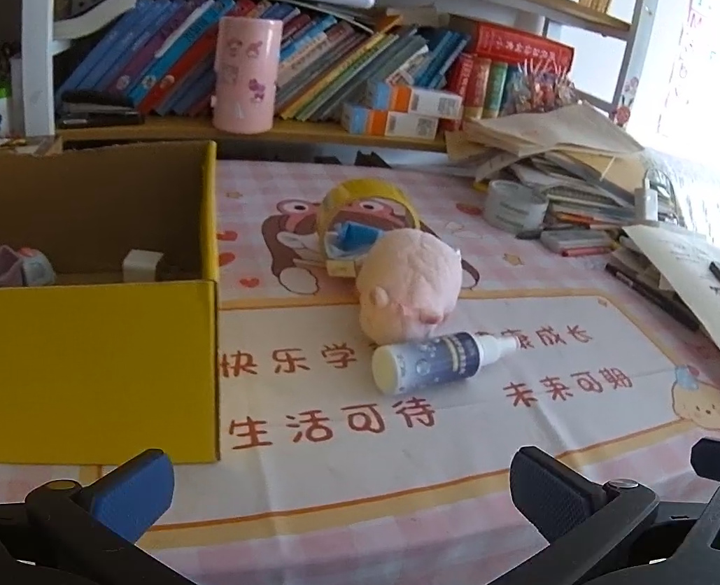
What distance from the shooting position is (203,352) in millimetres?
228

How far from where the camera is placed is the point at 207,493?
255 millimetres

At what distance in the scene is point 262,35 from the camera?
0.629m

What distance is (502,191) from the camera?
67.8cm

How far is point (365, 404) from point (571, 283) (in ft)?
1.076

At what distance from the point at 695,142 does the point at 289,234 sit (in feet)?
4.487

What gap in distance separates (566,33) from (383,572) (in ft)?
3.639

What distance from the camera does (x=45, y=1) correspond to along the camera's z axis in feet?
1.670

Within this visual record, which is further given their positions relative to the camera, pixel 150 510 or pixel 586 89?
pixel 586 89

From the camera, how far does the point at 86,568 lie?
6.4cm

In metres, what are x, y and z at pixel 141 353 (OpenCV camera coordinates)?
(-0.098, 0.027, 0.219)

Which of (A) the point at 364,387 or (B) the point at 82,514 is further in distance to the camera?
(A) the point at 364,387

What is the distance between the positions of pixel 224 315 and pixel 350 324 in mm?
99

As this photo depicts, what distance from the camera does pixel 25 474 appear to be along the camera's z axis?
0.234m

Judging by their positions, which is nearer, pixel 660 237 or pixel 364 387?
pixel 364 387

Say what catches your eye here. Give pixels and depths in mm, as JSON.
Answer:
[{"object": "yellow tape roll", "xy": [366, 208], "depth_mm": 454}, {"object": "pink cylinder", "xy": [245, 75], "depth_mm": 650}, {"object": "grey tape roll", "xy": [515, 206], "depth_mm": 632}, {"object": "pink plush pig", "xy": [408, 285], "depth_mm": 359}, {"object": "yellow cardboard box", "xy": [13, 362], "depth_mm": 202}]

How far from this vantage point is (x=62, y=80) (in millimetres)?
648

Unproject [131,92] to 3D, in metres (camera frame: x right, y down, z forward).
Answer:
(-0.338, -0.305, 0.688)
